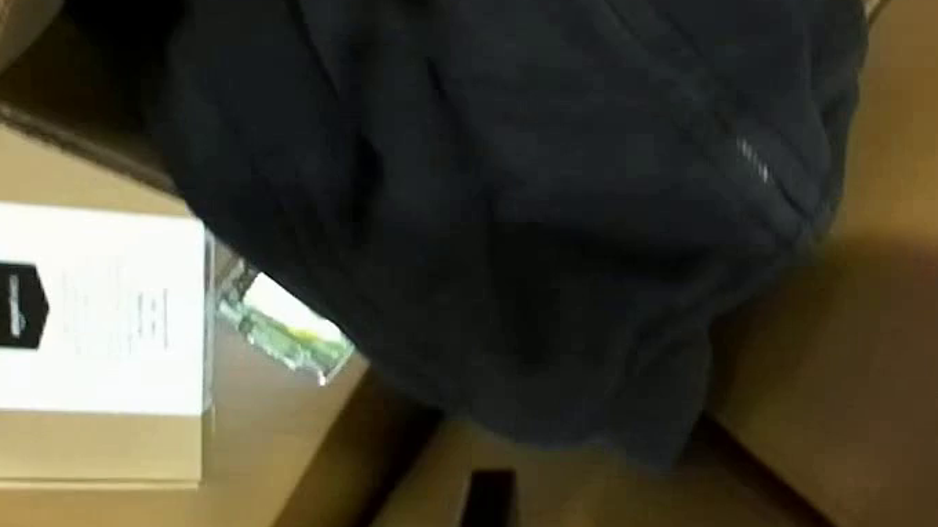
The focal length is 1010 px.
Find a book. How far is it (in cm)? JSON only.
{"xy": [53, 446], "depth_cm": 63.8}
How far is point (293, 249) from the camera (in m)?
0.427
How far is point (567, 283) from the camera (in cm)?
42.9
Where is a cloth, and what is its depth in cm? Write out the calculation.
Position in the image: (506, 163)
Endpoints: (177, 190), (840, 190)
Size in the image = 840 - 177 = 663 px
Physical size ≈ 27.7 cm
Depth = focal length · physical size / size in the image = 1010 · 27.7 / 663 = 42.2 cm
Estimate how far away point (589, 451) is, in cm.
57.4
